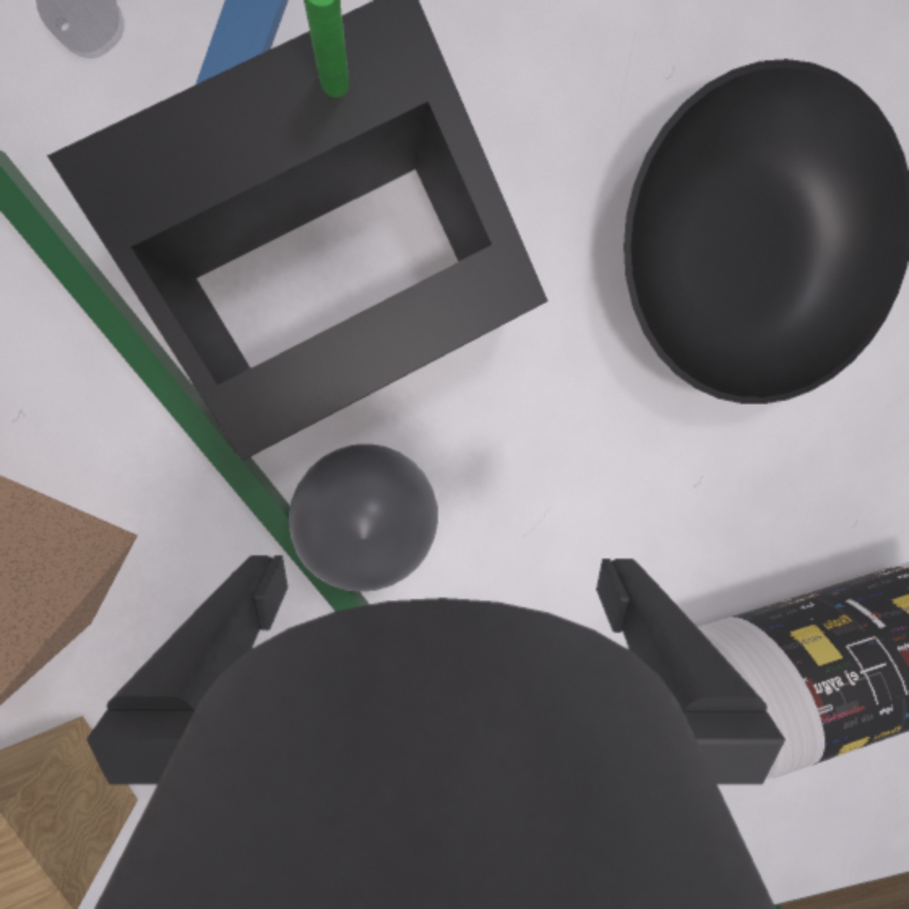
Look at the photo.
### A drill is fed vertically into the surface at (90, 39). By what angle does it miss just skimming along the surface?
90°.

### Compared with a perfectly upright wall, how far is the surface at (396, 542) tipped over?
66°.

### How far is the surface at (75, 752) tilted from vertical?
0°.

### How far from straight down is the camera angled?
14°.

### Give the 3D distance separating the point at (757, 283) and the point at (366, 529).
20.7 cm.

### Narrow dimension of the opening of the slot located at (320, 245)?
4.4 cm.

